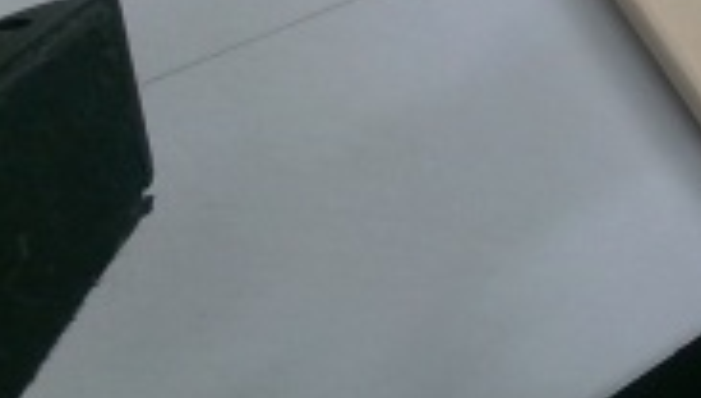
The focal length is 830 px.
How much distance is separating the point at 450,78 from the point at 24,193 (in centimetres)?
13.0

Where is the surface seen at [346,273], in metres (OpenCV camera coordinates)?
(0.000, 0.015, 0.179)

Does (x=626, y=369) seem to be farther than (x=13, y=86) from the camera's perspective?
Yes

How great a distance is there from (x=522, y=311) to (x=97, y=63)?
11.7 cm

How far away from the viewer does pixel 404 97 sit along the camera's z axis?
7.52 inches

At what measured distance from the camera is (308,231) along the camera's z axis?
181mm

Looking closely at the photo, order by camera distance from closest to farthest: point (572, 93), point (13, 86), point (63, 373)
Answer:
point (13, 86), point (63, 373), point (572, 93)

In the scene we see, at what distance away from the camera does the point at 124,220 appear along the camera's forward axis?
3.60 inches

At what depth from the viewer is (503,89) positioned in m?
0.193

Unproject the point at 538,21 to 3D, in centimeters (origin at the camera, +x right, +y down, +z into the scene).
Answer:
(4.7, -4.4, 19.9)

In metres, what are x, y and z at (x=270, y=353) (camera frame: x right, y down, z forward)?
(-0.015, 0.030, 0.173)

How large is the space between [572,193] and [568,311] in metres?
0.027

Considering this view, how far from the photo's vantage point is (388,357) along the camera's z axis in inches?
6.84

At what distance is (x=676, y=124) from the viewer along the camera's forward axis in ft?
0.631

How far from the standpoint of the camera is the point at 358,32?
196 millimetres

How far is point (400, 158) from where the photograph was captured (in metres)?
0.187

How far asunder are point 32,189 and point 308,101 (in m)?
0.116

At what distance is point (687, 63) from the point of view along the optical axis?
187 mm

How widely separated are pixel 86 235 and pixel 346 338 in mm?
96

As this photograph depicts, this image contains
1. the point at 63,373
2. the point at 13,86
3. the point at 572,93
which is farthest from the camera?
the point at 572,93

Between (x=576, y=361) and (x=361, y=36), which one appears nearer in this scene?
(x=576, y=361)

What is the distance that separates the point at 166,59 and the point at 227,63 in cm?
1.3

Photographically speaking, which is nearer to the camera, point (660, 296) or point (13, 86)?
point (13, 86)
